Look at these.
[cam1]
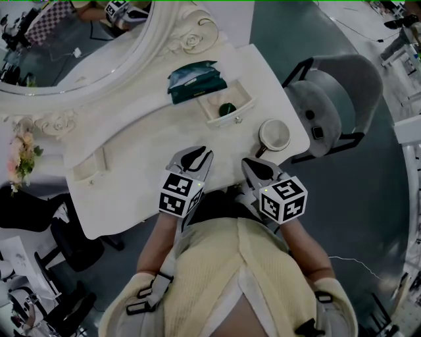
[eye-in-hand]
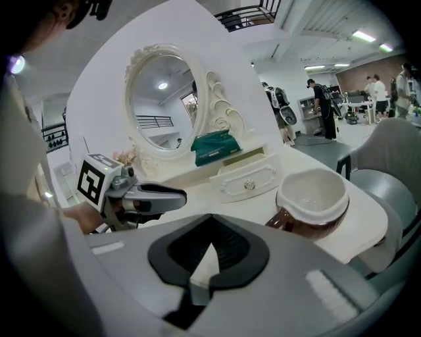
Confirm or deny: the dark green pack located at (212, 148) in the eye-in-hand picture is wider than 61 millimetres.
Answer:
Yes.
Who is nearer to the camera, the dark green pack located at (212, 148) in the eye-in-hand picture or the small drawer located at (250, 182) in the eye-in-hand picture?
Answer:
The small drawer.
